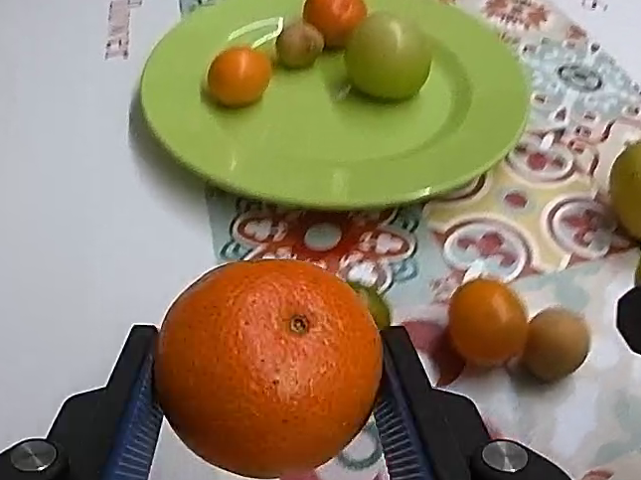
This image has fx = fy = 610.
> Poking the kiwi at (558, 342) so it drifts toward the green tomato at (388, 59): right or left side, as the camera sees it?
right
> Gust hitting the kiwi at (558, 342) on its centre-facing side: would it move right or left in the photo?
right
> Suppose one were moved onto the camera's line of sight to the other, both keeping their distances. Which of the kiwi at (558, 342) or the green tomato at (388, 59) would be blocked?
the green tomato
> With y measured downward from the top of the image, whose center has the higher y number, the kiwi at (558, 342) or the green tomato at (388, 59)?
the kiwi
> Is the left half of the image free of the part of the green plate at (434, 146)?
yes
